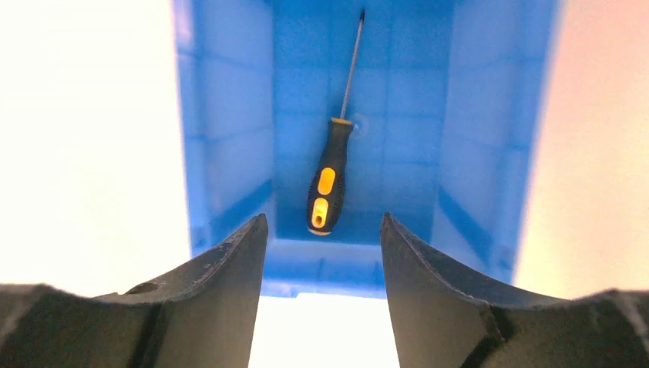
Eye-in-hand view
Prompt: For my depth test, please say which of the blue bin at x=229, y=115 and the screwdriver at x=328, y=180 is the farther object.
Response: The screwdriver is further.

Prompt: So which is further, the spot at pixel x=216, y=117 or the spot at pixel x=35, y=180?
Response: The spot at pixel x=35, y=180 is farther.

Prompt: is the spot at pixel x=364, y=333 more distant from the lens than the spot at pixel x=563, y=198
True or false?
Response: true

